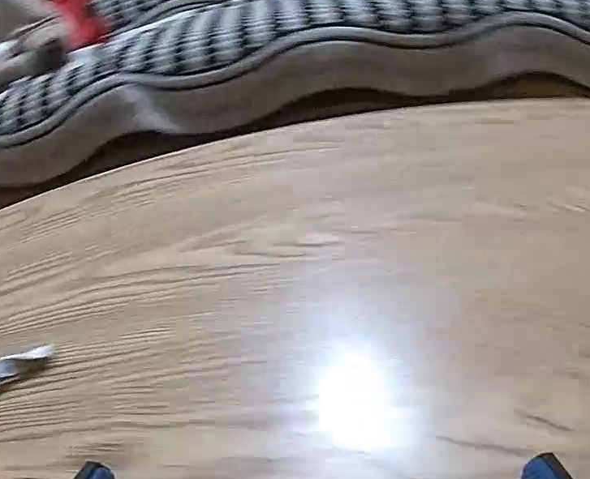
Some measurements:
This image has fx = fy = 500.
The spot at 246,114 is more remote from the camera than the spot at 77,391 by 647 mm.
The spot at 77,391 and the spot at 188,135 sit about 726 mm from each other.
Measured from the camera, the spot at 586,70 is 897 mm away.
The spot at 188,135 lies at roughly 952 mm from the camera.
